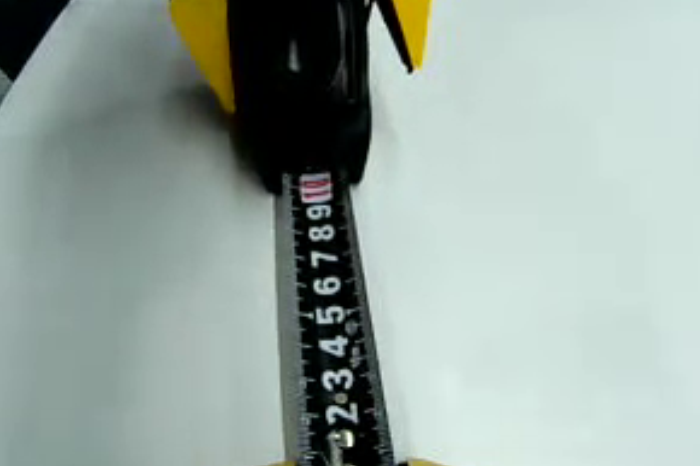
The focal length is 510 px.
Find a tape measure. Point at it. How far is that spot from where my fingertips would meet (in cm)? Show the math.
Where the fingertips would meet: pixel (367, 444), depth ≈ 12.5 cm
Tape measure: pixel (327, 319), depth ≈ 14.3 cm
Forward = object depth - fingertip depth = 14.3 - 12.5 = 1.8 cm
Right of the fingertips ≈ -1.1 cm
Down from the fingertips ≈ -3.1 cm
Total distance = √(forward² + right² + down²) = √(1.8² + (-1.1)² + (-3.1)²) = 3.7 cm
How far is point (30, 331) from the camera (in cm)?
15.2
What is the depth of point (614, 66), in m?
0.244
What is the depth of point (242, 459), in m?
0.129
